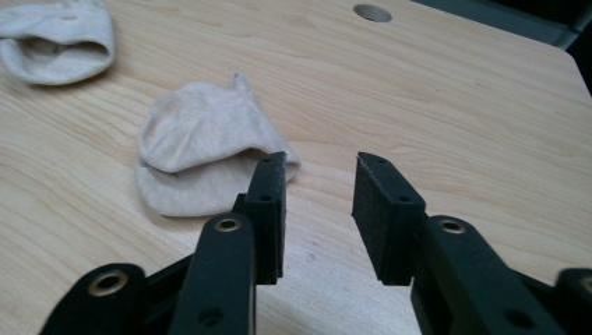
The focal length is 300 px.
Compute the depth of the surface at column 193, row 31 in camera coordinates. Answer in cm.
28.1 cm
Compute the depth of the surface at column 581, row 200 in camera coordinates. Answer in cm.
21.3 cm
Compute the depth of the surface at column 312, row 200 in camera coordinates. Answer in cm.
17.7 cm
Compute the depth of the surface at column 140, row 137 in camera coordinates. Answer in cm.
16.9 cm
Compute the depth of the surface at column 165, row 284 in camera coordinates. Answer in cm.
6.6 cm
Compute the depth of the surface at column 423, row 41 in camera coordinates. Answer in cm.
34.5 cm
